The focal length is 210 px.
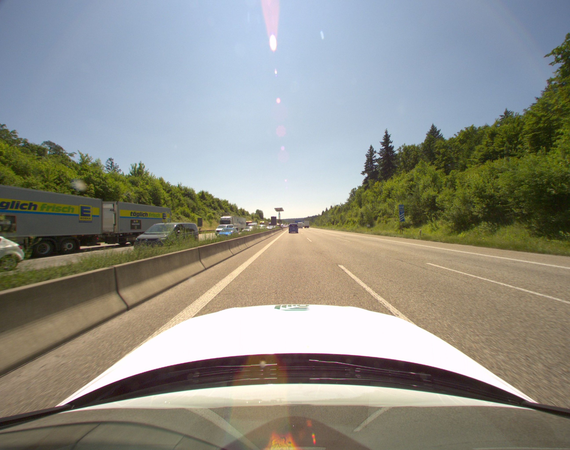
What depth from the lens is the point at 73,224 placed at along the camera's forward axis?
13.8 metres

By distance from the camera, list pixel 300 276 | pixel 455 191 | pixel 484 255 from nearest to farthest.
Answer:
pixel 300 276 → pixel 484 255 → pixel 455 191

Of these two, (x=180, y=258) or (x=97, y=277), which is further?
(x=180, y=258)

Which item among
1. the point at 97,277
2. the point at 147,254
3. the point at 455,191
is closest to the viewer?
the point at 97,277

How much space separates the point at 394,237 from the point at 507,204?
30.7 feet

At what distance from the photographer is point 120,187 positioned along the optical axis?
38.3 metres

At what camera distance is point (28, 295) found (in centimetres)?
263

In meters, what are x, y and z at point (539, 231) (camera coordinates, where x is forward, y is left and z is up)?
(14.30, -16.83, -0.53)

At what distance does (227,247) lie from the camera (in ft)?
34.6

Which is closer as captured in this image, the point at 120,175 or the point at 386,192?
the point at 120,175

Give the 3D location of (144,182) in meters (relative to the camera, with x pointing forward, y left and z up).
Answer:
(52.30, 35.37, 10.09)

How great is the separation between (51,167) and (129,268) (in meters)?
40.8

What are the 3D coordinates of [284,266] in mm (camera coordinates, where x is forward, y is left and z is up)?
(7667, 182, -1525)

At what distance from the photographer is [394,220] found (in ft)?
129

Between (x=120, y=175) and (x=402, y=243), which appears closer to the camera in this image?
(x=402, y=243)

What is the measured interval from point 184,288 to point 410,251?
11.1m

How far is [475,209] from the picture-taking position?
19972 millimetres

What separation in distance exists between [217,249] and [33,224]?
1127cm

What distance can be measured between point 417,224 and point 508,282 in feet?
91.1

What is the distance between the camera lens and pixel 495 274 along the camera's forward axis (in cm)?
615

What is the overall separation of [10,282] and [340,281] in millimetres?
5731

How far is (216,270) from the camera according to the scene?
7.32m

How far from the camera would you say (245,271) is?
6.94 m
